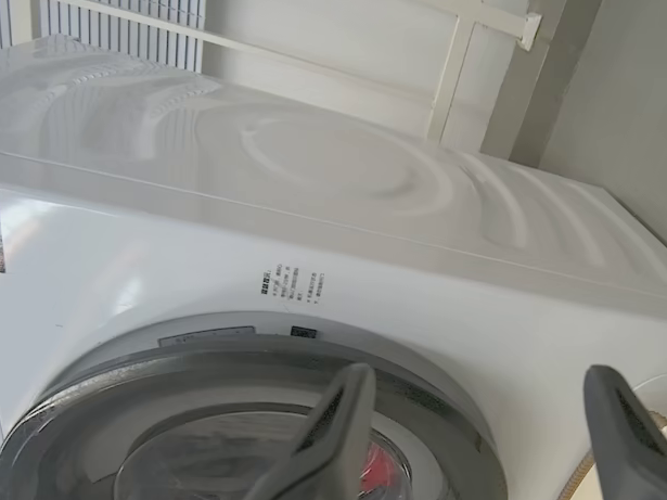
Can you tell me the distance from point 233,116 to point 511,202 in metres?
0.34

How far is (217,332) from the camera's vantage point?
434 millimetres

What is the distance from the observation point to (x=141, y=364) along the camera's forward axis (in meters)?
0.42

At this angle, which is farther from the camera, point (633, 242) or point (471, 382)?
point (633, 242)

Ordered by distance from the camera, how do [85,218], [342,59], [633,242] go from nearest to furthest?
[85,218] < [633,242] < [342,59]

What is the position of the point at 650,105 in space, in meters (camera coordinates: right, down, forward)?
(0.478, -0.226, 0.744)

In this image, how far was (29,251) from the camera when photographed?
1.417ft

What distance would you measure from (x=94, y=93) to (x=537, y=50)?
0.83 meters

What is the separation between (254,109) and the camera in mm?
699

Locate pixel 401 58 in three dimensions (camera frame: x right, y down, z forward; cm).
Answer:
(15.2, -41.9, 119.4)

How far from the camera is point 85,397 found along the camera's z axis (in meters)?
0.43

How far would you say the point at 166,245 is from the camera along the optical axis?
42.6 cm

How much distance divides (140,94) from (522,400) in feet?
1.71

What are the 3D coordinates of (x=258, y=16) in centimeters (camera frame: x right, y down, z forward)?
(-14.4, -47.5, 118.7)

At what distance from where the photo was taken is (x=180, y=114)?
2.034ft

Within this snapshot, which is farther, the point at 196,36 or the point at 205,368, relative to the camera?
the point at 196,36

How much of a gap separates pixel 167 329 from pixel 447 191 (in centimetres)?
32.3

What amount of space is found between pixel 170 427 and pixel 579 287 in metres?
0.38

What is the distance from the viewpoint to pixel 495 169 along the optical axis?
28.81 inches

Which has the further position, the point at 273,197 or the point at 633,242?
the point at 633,242

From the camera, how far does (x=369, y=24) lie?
3.839 feet

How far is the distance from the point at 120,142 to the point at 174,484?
32.1 centimetres

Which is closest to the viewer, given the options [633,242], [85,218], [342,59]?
[85,218]
